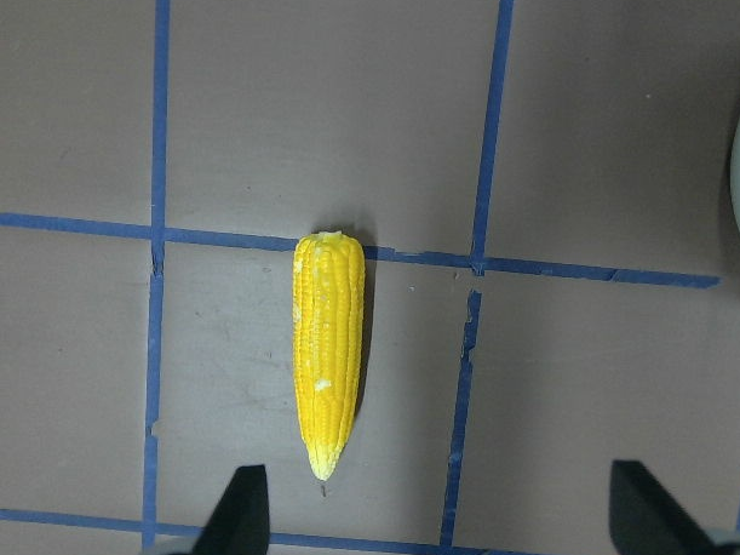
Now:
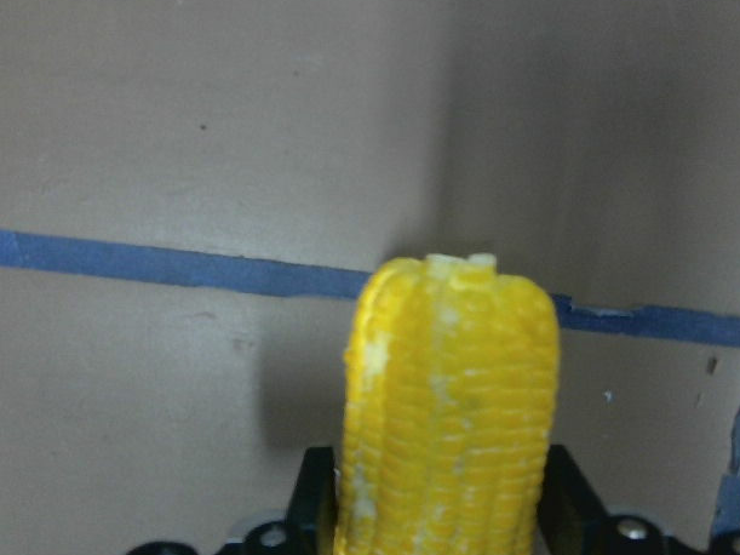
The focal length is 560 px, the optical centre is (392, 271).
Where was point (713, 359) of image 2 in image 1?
[455, 273]
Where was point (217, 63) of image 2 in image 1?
[253, 164]
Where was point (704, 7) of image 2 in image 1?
[440, 132]
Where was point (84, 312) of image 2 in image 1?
[207, 258]
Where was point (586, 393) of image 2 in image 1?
[403, 287]
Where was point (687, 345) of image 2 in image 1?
[444, 267]
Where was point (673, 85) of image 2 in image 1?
[430, 163]
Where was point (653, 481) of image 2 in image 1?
[434, 324]
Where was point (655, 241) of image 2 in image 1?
[427, 225]
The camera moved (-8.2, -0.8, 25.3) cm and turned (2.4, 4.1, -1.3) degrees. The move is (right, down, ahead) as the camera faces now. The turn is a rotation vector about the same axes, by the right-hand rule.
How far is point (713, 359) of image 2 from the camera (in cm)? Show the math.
In image 1: (455, 273)
Lens distortion: small
Corrected for the turn = (455, 273) rotated by (-2.4, -4.1, 1.3) degrees = (414, 297)
Disparity in x = 414 - 713 = -299 px
Pixels from centre = 414 - 392 = 22 px
Depth = (focal length * move right - pixels from centre * move ahead) / disparity = (560 * (-8.2) - 22 * 25.3) / (-299) = (-4592 - 556.6) / (-299) = -5148.6 / (-299) = 17.2 cm
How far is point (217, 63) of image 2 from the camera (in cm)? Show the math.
In image 1: (253, 164)
Lens distortion: small
Corrected for the turn = (253, 164) rotated by (-2.4, -4.1, 1.3) degrees = (213, 183)
Disparity in y = 183 - 63 = 120 px
Pixels from centre = 183 - 271 = -88 px
Depth = (focal length * move down - pixels from centre * move ahead) / disparity = (560 * (-0.8) - (-88) * 25.3) / 120 = (-448 - (-2226.4)) / 120 = 1778.4 / 120 = 14.8 cm
